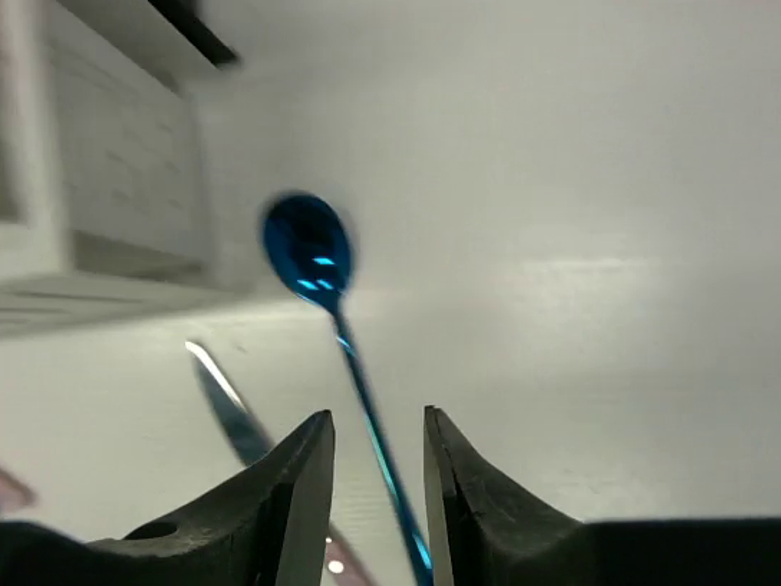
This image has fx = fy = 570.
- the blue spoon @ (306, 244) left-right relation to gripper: Left
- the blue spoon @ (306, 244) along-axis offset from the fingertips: 13.2 centimetres
